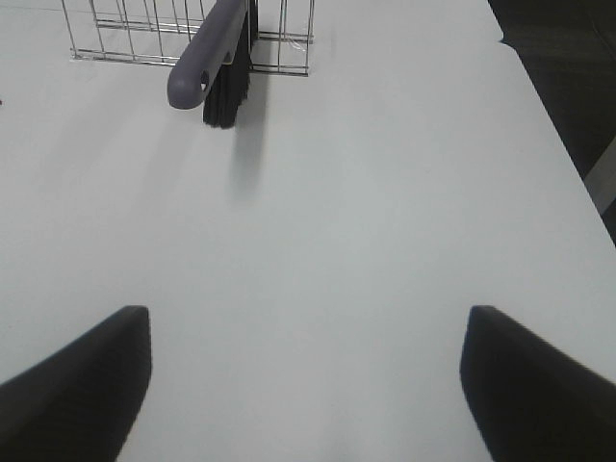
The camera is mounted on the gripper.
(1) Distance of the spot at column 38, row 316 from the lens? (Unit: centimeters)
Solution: 38.5cm
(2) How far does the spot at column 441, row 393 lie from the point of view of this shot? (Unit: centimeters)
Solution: 36.4cm
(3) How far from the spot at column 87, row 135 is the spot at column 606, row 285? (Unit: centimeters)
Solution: 53.5cm
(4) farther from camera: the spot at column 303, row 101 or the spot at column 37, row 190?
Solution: the spot at column 303, row 101
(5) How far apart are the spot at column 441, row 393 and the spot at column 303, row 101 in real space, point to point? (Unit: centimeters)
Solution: 36.7cm
